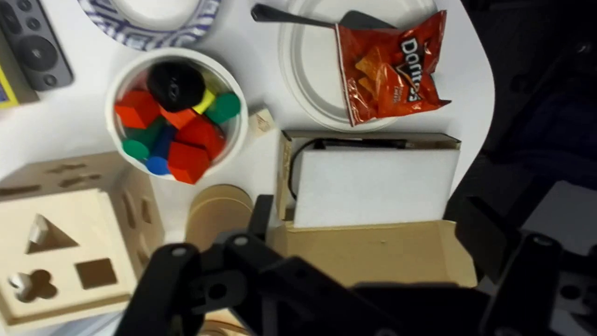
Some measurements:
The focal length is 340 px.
Pixel (x=581, y=218) and pixel (x=265, y=23): which one is nearer to the camera?
=> Pixel (x=265, y=23).
Give me the depth of pixel (x=272, y=265).
=> 0.3 ft.
Which is the far one, pixel (x=197, y=20) or pixel (x=501, y=31)?
=> Pixel (x=501, y=31).
How far back from the lens is pixel (x=513, y=184)?
=> 5.4 ft.
Determine the distance from pixel (x=272, y=265) to pixel (x=197, y=20).
=> 1.2 ft.
Pixel (x=555, y=141) is how far from the camera?
=> 4.3 ft.
